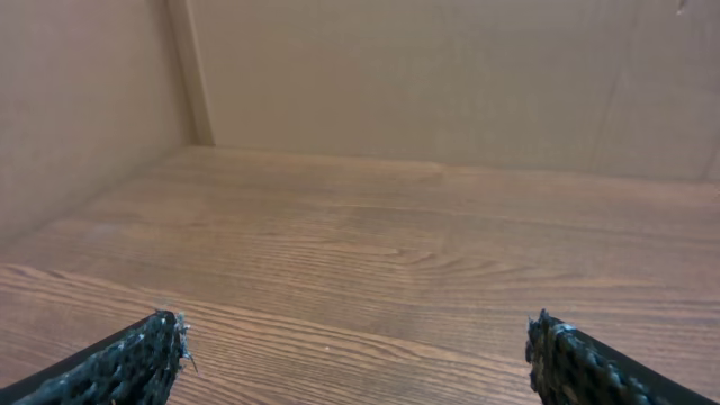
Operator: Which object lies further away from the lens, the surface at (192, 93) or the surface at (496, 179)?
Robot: the surface at (192, 93)
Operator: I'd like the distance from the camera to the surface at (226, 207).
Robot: 0.513 m
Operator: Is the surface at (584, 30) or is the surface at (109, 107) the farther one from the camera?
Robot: the surface at (109, 107)
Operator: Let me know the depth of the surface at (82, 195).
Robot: 0.551 m
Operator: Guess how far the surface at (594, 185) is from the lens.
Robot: 0.523 m
